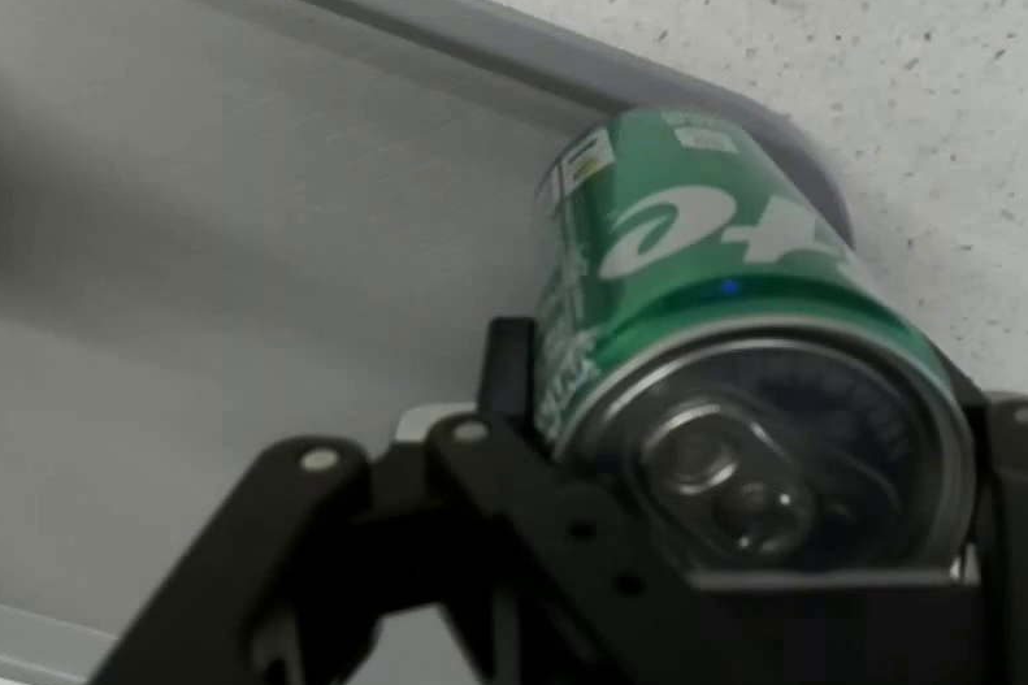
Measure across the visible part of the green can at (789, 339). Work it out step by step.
True size ≈ 5.2 cm
Opposite edges: (538, 339), (927, 339)
Size in the image = 927 - 538 = 389 px
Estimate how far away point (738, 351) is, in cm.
11.4
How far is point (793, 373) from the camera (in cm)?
11.5
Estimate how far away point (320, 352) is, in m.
0.28
